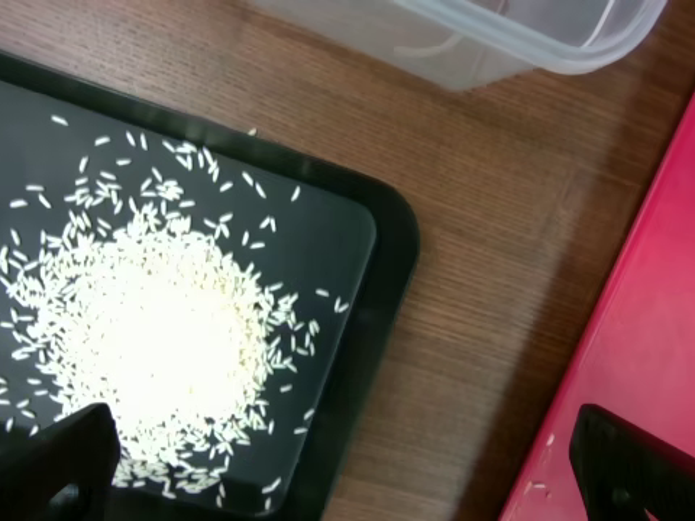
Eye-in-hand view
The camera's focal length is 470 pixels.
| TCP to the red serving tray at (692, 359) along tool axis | 12.6 centimeters |
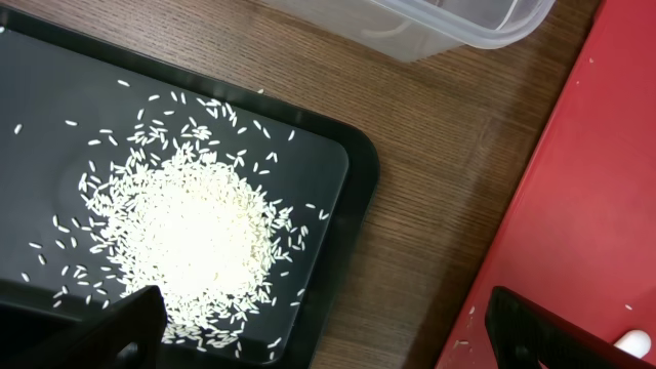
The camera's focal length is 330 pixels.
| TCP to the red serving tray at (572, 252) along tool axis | 12.5 centimeters |
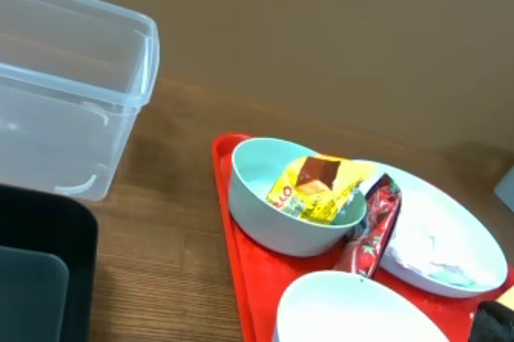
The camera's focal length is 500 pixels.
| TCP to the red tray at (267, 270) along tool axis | 22.9 centimeters |
